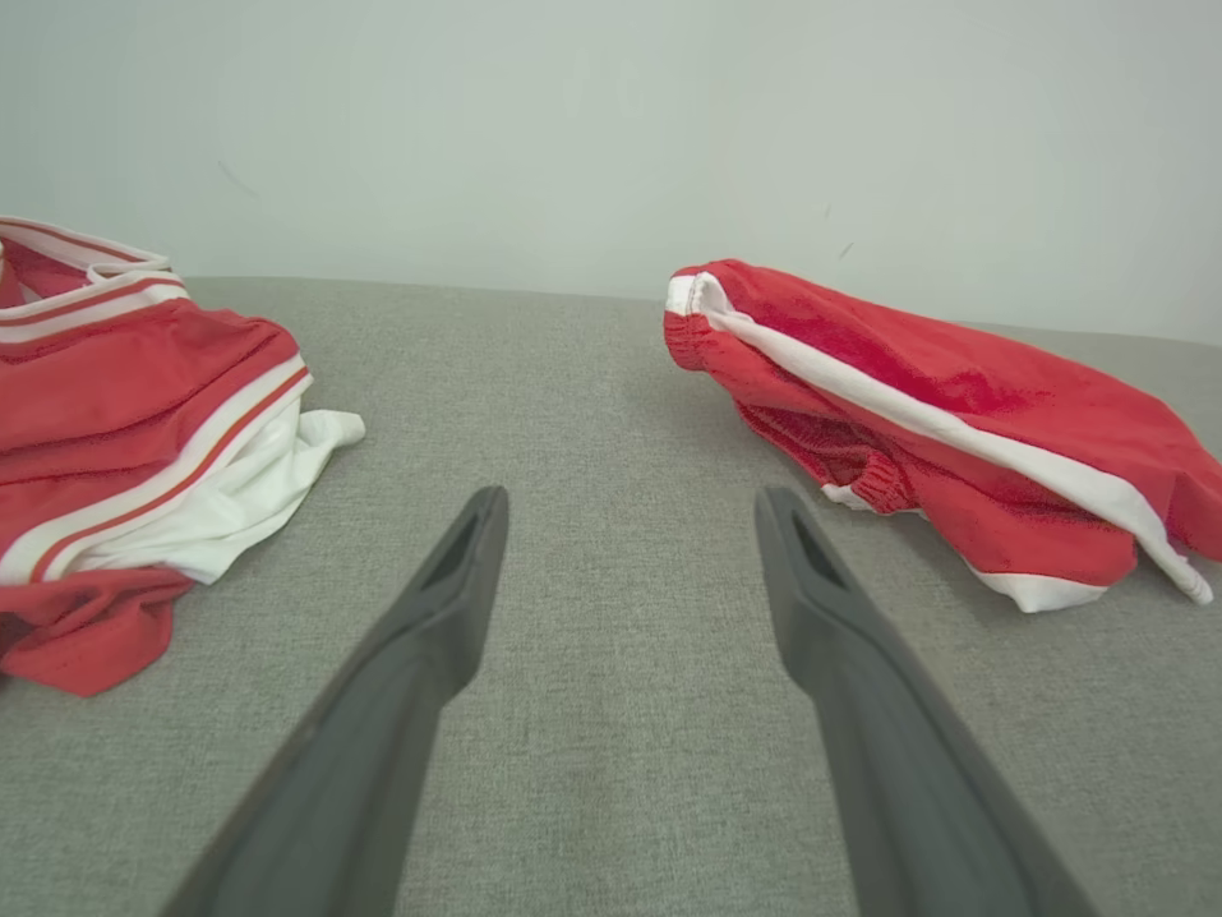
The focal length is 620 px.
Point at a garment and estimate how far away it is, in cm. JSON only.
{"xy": [941, 423], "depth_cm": 25.4}
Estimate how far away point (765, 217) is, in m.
0.60
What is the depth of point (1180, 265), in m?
0.68
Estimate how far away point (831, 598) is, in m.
0.08
